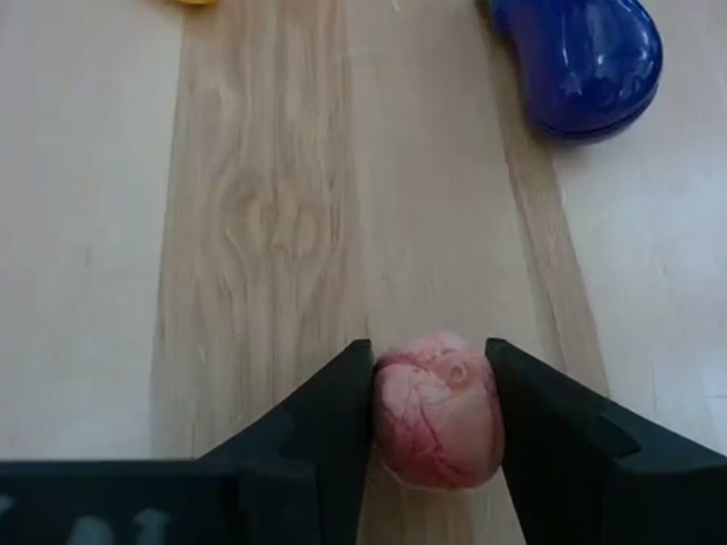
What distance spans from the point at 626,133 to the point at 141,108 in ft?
0.463

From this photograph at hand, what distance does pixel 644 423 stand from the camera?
0.216ft

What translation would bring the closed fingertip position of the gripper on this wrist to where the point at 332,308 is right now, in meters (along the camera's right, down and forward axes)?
(-0.021, -0.012, 0.008)

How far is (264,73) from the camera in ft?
0.448

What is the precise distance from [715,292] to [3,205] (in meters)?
0.185

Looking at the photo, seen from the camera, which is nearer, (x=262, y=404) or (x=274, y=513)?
(x=274, y=513)

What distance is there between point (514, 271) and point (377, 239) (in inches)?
1.46

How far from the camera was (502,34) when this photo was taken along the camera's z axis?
156 mm

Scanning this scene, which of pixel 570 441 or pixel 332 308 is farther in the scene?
pixel 332 308

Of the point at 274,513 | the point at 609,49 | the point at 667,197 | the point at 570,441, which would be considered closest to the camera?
the point at 274,513

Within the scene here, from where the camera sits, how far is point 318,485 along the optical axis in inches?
2.24

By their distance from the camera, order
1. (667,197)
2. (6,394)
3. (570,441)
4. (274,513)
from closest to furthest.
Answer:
(274,513)
(570,441)
(6,394)
(667,197)

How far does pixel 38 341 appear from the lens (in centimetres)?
10.4

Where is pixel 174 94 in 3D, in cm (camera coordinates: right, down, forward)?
(-4.9, -4.6, 13.0)

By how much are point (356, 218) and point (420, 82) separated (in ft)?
0.163

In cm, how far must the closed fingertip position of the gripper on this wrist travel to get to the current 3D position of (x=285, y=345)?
3.2

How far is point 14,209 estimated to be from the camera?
113 mm

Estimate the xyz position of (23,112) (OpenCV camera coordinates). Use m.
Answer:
(-0.082, -0.039, 0.121)

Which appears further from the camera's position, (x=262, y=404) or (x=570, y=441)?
(x=262, y=404)

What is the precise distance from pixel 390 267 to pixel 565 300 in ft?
0.157

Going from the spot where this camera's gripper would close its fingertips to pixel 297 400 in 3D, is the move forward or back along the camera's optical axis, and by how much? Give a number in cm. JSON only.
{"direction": "back", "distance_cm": 3.3}

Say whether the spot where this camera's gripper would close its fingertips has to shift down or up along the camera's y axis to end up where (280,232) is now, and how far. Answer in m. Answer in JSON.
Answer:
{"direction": "up", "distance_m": 0.030}

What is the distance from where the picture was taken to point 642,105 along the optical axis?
0.410 feet

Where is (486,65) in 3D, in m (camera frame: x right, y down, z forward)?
(0.038, -0.064, 0.151)

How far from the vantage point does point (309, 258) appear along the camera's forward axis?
120mm

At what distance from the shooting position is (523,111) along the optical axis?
0.147 metres

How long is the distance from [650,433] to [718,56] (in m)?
0.172
